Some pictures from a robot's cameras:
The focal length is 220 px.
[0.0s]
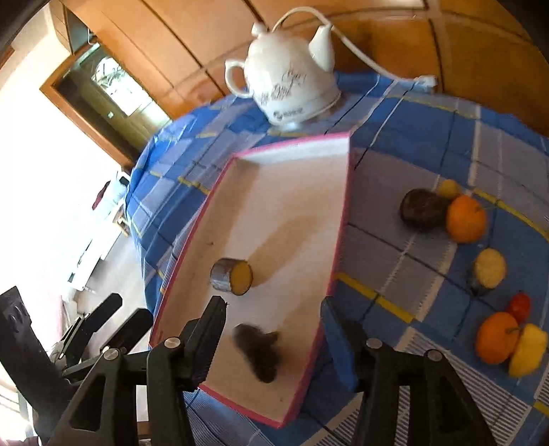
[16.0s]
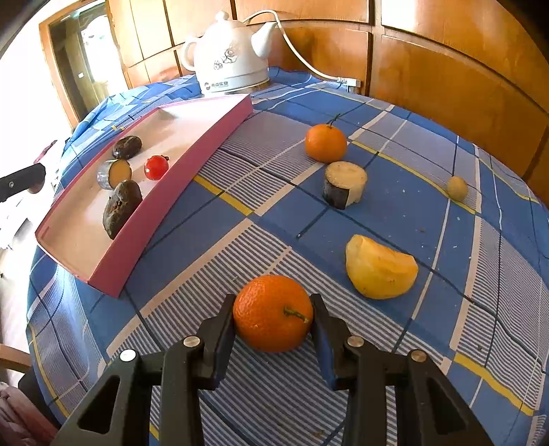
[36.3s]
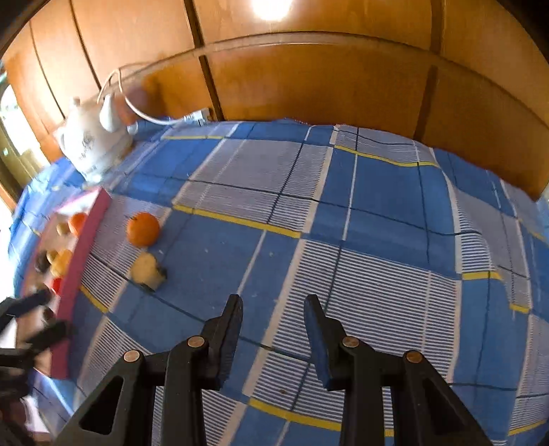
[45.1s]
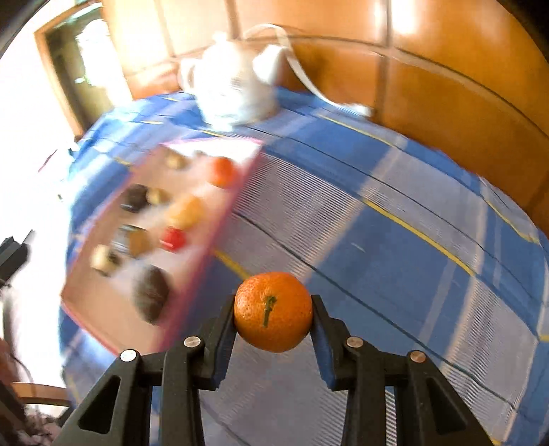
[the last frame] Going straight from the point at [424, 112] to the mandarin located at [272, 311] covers 42.9 cm.
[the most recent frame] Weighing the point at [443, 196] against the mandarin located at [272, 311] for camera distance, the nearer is the mandarin located at [272, 311].
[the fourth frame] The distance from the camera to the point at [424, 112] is 29.8 cm.
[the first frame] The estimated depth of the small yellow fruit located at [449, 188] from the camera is 15.7 cm.
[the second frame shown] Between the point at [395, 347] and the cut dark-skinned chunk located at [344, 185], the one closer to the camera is the point at [395, 347].
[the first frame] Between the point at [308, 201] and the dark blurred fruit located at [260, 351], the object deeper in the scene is the point at [308, 201].
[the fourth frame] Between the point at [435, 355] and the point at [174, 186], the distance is 37.9 cm.
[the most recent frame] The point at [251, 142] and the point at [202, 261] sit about 17.8 cm from each other.
